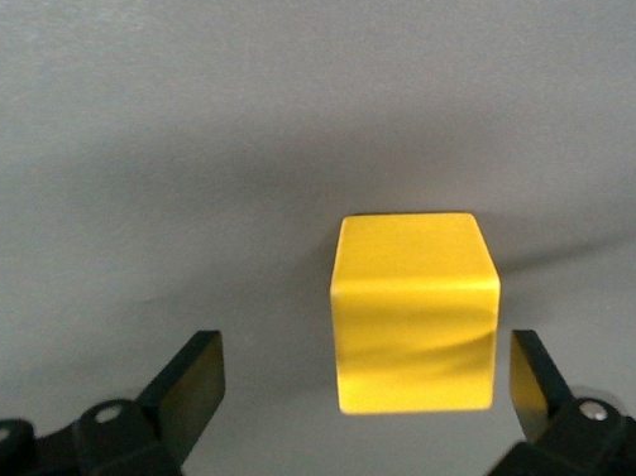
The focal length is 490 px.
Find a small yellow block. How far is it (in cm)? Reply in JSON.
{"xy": [415, 292], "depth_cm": 13.5}
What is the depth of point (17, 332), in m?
0.199
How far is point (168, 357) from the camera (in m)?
0.205
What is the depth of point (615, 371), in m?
0.213
